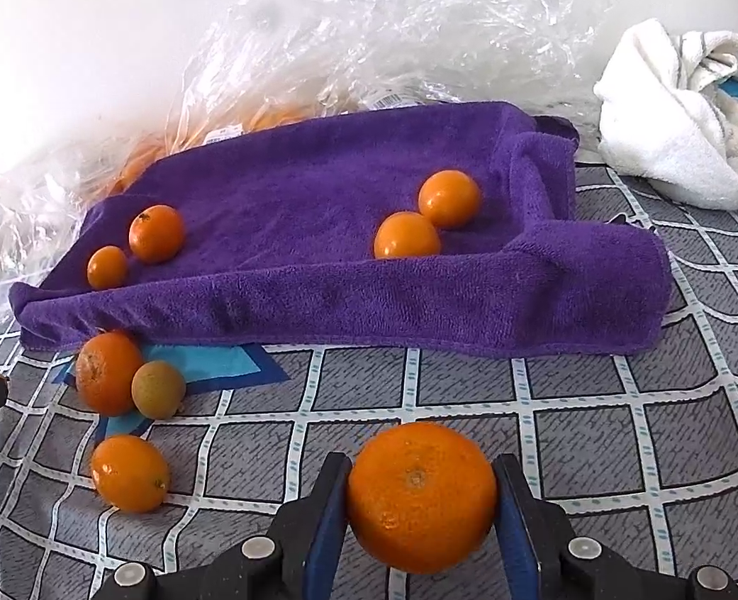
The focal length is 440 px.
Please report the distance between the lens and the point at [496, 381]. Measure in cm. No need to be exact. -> 16 cm.
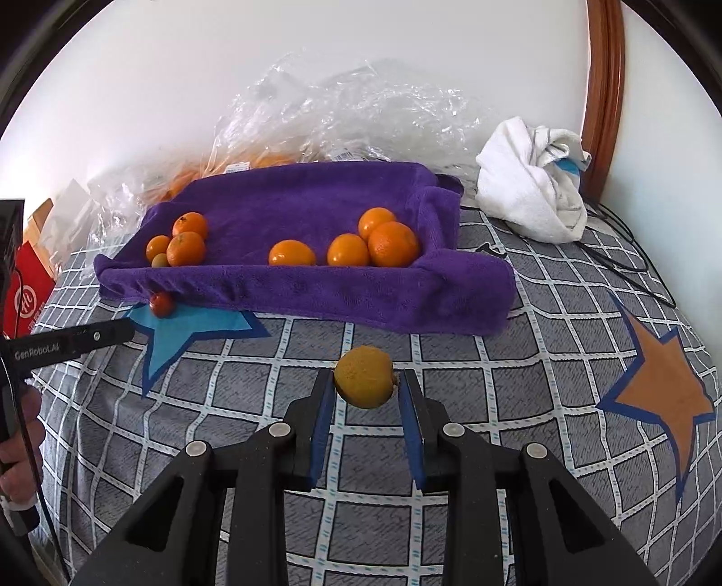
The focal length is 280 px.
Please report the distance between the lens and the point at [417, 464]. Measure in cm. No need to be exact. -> 7 cm.
